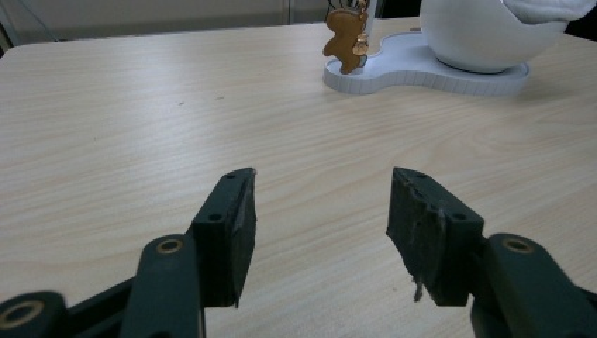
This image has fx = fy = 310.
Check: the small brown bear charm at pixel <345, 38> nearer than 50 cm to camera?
yep
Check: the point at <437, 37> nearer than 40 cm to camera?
yep
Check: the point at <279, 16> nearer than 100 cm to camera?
nope
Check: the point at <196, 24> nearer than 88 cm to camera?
nope
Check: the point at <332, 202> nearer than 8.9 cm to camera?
nope
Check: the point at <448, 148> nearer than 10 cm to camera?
nope
